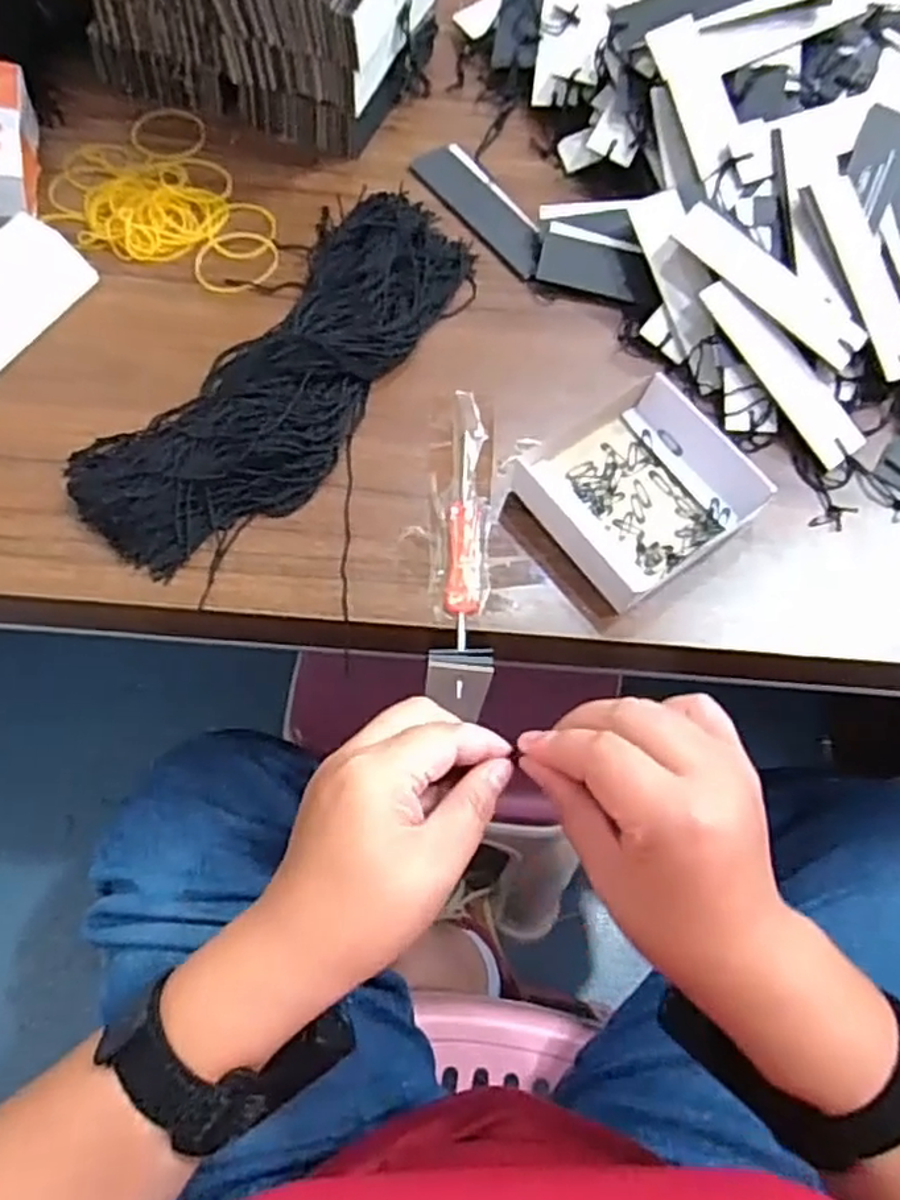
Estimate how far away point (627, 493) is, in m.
0.430
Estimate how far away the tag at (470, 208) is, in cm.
53.6
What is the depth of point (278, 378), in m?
0.443
